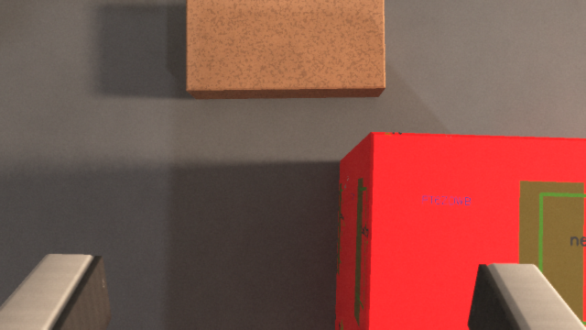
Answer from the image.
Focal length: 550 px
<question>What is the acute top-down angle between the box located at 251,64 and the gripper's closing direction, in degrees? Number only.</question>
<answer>2</answer>
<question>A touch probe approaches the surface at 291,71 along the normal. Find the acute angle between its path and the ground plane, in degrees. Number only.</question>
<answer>90</answer>
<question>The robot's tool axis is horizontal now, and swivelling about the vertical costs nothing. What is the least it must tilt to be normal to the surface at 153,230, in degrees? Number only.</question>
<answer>90</answer>
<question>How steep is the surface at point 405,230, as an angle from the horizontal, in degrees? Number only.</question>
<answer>0</answer>
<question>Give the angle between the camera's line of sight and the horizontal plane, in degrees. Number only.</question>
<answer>87</answer>
